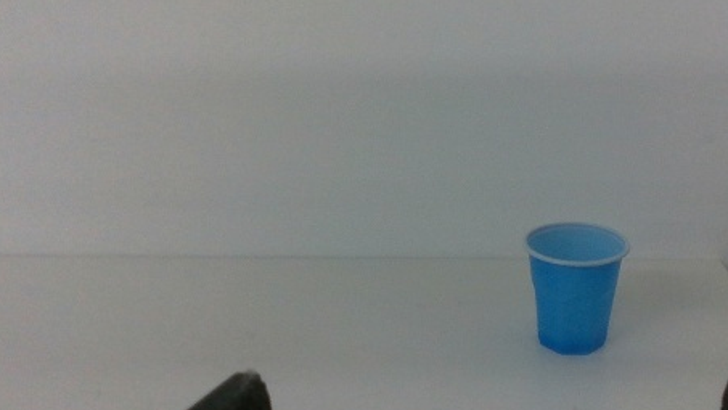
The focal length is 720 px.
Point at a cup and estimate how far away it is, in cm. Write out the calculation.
Location: (576, 287)
Endpoints: (576, 224), (576, 354)
Size in the image = 354 - 224 = 130 px
True size ≈ 9.2 cm
Distance from the camera = focal length · true size / size in the image = 720 · 9.2 / 130 = 51.0 cm
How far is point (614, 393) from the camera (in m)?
0.464
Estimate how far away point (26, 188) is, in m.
0.651
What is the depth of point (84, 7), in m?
0.587
